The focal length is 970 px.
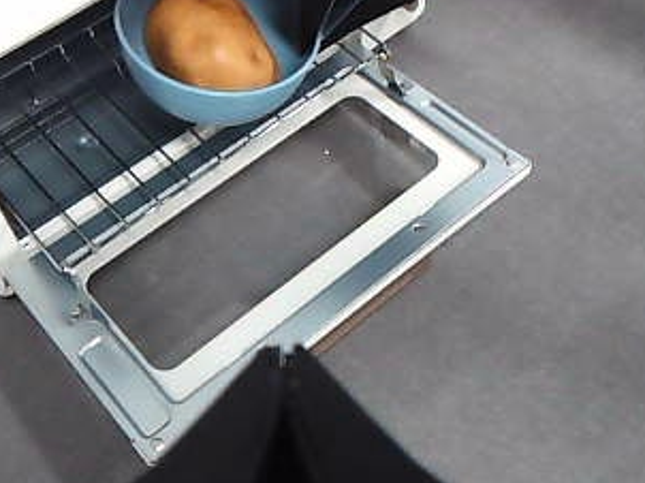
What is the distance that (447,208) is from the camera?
585mm

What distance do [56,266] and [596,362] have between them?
0.32 m

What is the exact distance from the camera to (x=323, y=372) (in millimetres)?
122

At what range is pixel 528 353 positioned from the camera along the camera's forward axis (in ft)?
1.91

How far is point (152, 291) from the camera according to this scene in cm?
61.7

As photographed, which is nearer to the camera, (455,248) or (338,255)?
(338,255)

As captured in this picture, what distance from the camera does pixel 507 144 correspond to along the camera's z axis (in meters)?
0.67

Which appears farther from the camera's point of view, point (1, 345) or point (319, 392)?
point (1, 345)

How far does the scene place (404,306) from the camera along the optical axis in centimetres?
60.3

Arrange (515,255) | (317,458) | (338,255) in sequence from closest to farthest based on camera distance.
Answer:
(317,458), (338,255), (515,255)

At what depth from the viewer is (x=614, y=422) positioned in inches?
21.90

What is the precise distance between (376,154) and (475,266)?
10.8cm

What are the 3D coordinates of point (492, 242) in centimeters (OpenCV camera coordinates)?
(10.8, 0.0, 62.5)

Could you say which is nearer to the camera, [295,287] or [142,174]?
[295,287]

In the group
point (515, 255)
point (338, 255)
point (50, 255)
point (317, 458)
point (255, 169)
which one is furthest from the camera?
point (255, 169)

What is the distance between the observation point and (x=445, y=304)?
0.60 m

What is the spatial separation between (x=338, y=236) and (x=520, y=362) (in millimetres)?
139

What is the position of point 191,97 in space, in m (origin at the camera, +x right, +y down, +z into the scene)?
(-0.073, -0.081, 0.535)

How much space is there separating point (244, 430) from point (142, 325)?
1.678ft

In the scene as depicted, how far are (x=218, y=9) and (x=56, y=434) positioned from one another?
0.26m

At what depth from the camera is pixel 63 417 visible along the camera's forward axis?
573 mm

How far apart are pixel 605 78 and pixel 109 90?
13.70 inches

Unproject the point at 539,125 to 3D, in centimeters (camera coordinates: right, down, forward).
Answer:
(15.0, -8.1, 67.5)
